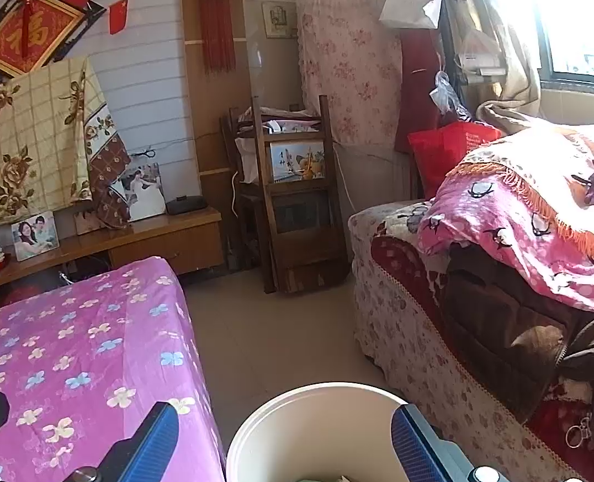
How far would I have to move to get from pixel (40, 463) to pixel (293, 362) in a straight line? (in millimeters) ~914 millimeters
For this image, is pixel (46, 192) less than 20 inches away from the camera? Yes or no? No
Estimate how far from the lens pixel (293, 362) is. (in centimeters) ~108.0 centimeters
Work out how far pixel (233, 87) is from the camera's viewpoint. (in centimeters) ~174.4 centimeters
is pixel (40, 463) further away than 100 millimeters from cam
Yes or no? Yes
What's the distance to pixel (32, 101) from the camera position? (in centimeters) ~118.7 centimeters
